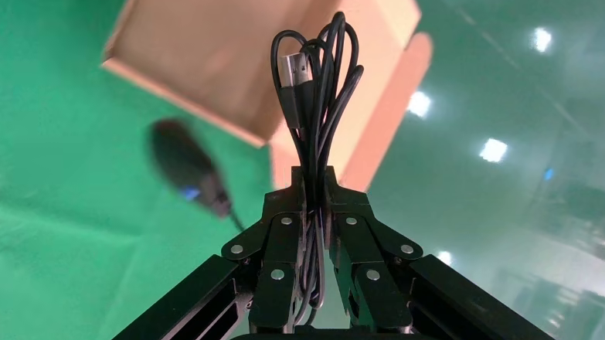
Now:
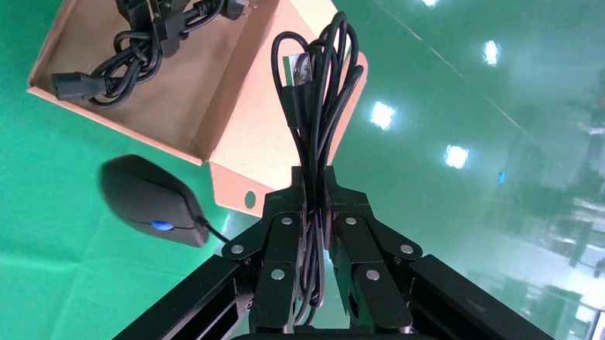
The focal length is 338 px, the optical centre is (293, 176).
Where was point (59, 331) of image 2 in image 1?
[117, 302]
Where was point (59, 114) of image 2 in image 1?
[126, 87]
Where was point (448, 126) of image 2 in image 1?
[497, 117]
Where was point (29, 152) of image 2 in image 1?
[97, 124]
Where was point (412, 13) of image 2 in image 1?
out of view
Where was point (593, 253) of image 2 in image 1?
out of view
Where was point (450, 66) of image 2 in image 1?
[503, 54]
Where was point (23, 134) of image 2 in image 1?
[93, 105]
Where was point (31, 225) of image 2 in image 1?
[96, 196]
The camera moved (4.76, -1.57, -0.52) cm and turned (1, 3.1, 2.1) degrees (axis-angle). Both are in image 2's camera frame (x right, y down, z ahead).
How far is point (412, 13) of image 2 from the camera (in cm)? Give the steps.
Match in image 1: out of view, so can't triangulate
Depth by eye ≈ 61.9 cm
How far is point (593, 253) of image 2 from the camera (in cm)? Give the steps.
Match in image 1: out of view, so can't triangulate
Depth by eye ≈ 146.9 cm
